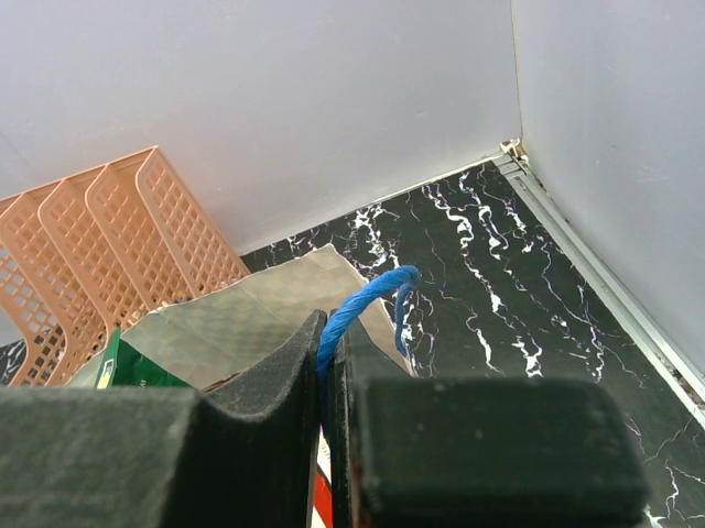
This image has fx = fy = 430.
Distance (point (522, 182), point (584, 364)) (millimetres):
347
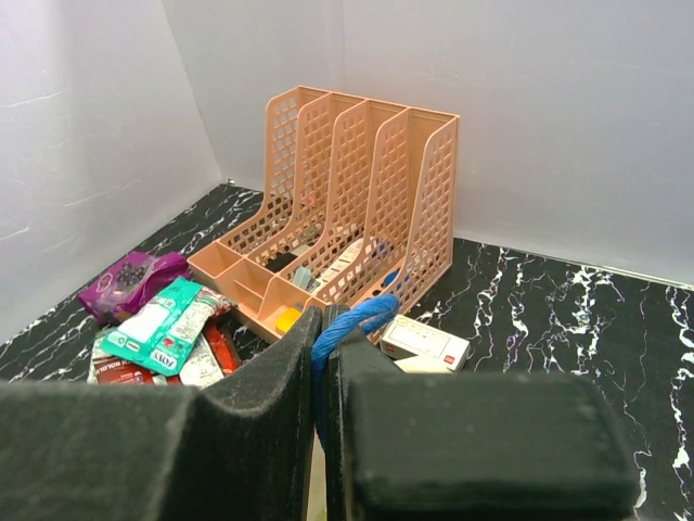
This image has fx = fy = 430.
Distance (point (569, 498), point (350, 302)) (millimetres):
670
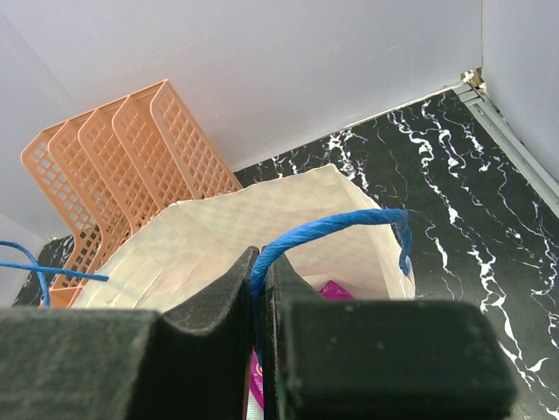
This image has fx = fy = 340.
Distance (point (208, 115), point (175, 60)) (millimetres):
122
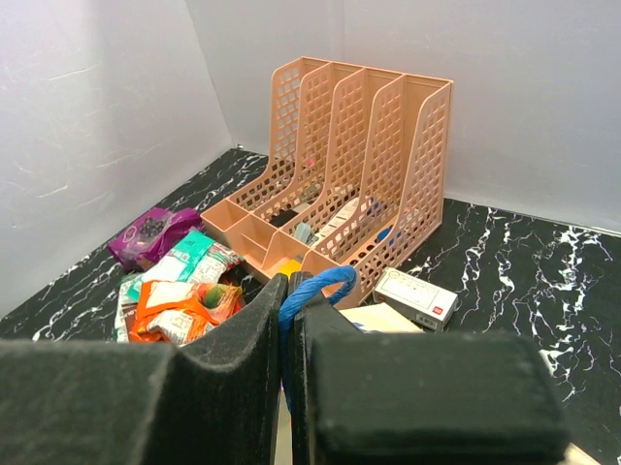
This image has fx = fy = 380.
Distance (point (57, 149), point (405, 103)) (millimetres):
673
